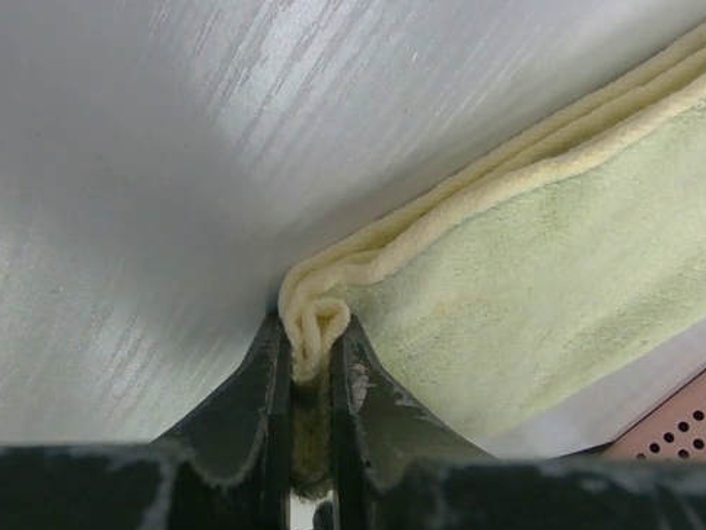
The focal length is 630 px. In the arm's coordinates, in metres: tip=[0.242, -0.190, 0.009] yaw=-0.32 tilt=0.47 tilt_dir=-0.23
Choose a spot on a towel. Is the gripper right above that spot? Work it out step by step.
Towel: pixel (670, 197)
Going straight down, the gripper lands at: (304, 311)
Offset right in the image ≈ 0.100 m
Offset up in the image ≈ 0.008 m
Image right, in the arm's axes = (cos(yaw), sin(yaw)) = (cos(-0.32), sin(-0.32)) = (0.949, -0.315)
Image up, in the arm's axes = (-sin(yaw), cos(yaw)) = (0.315, 0.949)
Move = offset right × image right + offset up × image up = 0.100 × (0.949, -0.315) + 0.008 × (0.315, 0.949) = (0.097, -0.024) m
Target = tip + move = (0.242, -0.190) + (0.097, -0.024) = (0.339, -0.214) m
Length of the move = √(0.097² + (-0.024)²) = 0.100 m
Lined up (within 0.02 m)? 0.100 ≥ 0.02, so no
